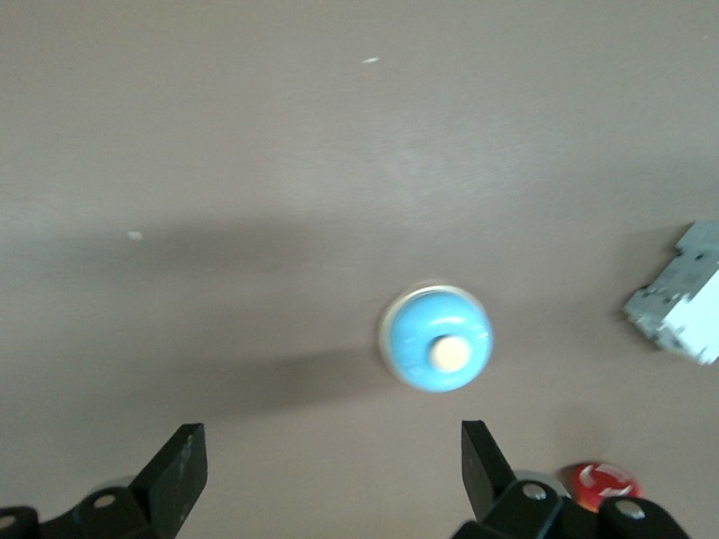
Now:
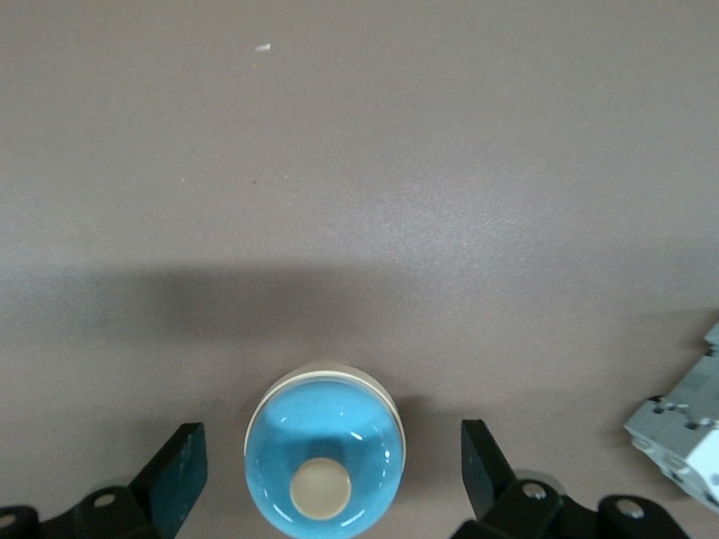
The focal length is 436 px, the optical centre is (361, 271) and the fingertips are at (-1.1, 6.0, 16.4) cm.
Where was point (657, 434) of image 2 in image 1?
[646, 307]
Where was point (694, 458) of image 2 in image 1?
[668, 318]
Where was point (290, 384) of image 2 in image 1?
[408, 298]
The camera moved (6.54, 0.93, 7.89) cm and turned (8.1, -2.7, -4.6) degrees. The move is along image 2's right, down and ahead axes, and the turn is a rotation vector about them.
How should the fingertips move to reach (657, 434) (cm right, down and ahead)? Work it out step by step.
Same point in image 1: (646, 307)
Lens distortion: small
Corrected for the turn = (646, 307) rotated by (-8.1, 2.7, 4.6) degrees = (678, 398)
Shift in y = 398 − 434 = -36 px
Pixels from centre = 398 − 271 = 127 px
Depth = (focal length × move down − pixels from centre × move ahead) ÷ shift = (436 × 0.93 − 127 × 7.89) ÷ (-36) = (405.48 − 1002.03) ÷ (-36) = -596.55 ÷ (-36) = 16.6 cm
Right of the camera = (x − centre x) × depth ÷ focal length = (657 − 361) × 16.6 ÷ 436 = 11.3 cm
Down from the camera = (y − centre y) × depth ÷ focal length = (434 − 271) × 16.6 ÷ 436 = 6.2 cm
Offset = (right, down, depth) − fingertips = (11.3, 6.2, 16.6) − (-1.1, 6.0, 16.4) = (12.4, 0.2, 0.2) cm
If I closed now, would that point be between the fingertips? no
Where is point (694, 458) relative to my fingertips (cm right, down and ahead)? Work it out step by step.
Same point in image 1: (668, 318)
Lens distortion: small
Corrected for the turn = (668, 318) rotated by (-8.1, 2.7, 4.6) degrees = (702, 412)
Shift in y = 412 − 458 = -46 px
Pixels from centre = 412 − 271 = 141 px
Depth = (focal length × move down − pixels from centre × move ahead) ÷ shift = (436 × 0.93 − 141 × 7.89) ÷ (-46) = (405.48 − 1112.49) ÷ (-46) = -707.01 ÷ (-46) = 15.4 cm
Right of the camera ≈ 11.9 cm
Down from the camera ≈ 6.7 cm
Offset = (right, down, depth) − fingertips = (11.9, 6.7, 15.4) − (-1.1, 6.0, 16.4) = (13.0, 0.7, -1.0) cm
If I closed now, would that point be between the fingertips? no
